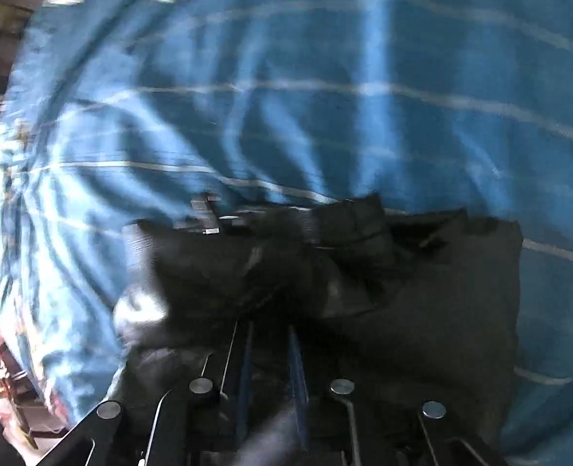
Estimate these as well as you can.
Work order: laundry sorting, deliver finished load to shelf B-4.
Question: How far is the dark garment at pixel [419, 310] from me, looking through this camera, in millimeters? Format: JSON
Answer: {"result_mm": 122}

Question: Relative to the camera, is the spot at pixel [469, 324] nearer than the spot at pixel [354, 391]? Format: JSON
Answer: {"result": false}

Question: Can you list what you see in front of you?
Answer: I can see a crumpled black fabric item, a blue cloth with pale stripes, and parts of a gripper at the bottom edge.

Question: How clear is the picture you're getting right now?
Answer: It is rather soft and blurred, with smeary distortion on the left side.

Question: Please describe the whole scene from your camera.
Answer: A rumpled piece of black fabric lies on a blue cloth with thin pale lines running across it. Dark gripper parts with small round metal fasteners reach in from the bottom of the view. Something colourful but hard to make out shows at the lower left corner.

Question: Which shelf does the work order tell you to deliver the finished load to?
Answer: The finished load goes to shelf B-4.

